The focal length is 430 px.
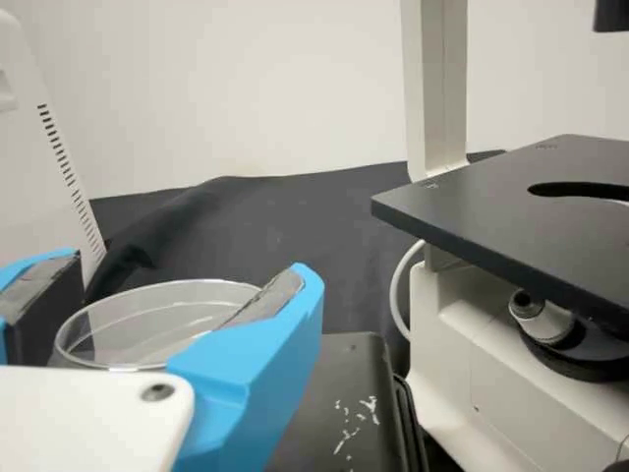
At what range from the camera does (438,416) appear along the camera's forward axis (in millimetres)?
304

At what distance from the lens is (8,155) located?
0.425m

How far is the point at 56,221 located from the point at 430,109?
1.410 feet

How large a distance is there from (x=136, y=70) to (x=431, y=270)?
869 millimetres

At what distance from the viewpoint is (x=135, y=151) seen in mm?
997

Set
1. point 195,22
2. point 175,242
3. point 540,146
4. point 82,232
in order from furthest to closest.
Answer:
point 195,22, point 175,242, point 82,232, point 540,146

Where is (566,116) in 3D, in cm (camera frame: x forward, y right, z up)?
(84.8, 49.2, 23.2)

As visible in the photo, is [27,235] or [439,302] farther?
[27,235]

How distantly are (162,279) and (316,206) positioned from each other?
0.307 m

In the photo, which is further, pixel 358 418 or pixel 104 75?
pixel 104 75

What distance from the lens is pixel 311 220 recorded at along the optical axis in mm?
711

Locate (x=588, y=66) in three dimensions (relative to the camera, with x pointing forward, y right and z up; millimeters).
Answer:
(806, 508, 314)

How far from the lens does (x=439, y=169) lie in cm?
31.2

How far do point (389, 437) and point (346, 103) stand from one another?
82.0 cm

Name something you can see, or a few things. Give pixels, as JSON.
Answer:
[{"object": "petri dish", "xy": [148, 319]}]

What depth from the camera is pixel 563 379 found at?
21.9cm

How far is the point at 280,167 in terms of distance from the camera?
98.6 cm

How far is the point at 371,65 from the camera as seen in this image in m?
0.878
